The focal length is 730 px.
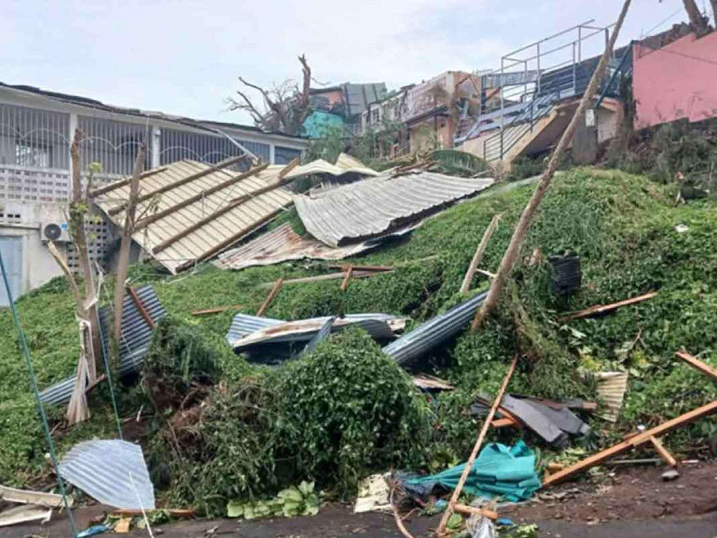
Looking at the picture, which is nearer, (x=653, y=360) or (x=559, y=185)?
(x=653, y=360)

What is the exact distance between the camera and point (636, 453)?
6.27 metres

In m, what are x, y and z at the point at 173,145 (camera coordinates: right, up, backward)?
(-4.88, 3.26, -19.18)

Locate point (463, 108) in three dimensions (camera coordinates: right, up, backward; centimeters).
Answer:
(338, 520, -2353)

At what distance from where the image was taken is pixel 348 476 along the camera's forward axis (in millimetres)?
6265

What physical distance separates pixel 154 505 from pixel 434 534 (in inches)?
110

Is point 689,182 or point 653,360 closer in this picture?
point 653,360

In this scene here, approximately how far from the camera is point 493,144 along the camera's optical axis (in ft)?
62.5

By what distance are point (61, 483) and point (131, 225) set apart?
3.42 m

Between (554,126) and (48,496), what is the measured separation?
14.3m

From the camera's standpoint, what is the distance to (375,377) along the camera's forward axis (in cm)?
649

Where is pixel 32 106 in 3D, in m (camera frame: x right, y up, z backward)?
(-7.43, 3.70, -16.53)

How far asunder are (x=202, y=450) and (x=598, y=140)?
41.5 ft

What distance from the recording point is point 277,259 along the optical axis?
13.5 m

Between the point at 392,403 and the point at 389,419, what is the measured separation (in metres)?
0.14

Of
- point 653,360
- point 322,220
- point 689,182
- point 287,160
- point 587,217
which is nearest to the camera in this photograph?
point 653,360

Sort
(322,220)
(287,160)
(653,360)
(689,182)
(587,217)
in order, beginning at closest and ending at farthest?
(653,360), (587,217), (689,182), (322,220), (287,160)

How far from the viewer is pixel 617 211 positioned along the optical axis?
10.3 metres

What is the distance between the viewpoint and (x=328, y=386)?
6.49 meters

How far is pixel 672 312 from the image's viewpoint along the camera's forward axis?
8088 mm

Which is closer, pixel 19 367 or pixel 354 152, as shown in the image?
pixel 19 367

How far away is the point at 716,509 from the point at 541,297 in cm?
370

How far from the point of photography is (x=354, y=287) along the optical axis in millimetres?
10984
